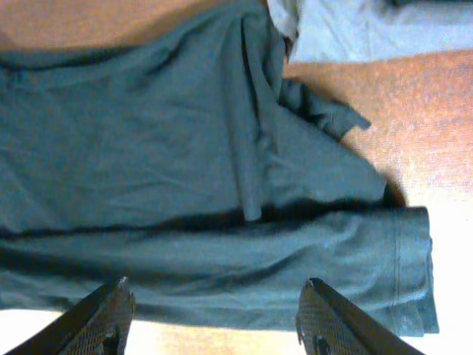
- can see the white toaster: 0.
- dark T-shirt in frame: 1.
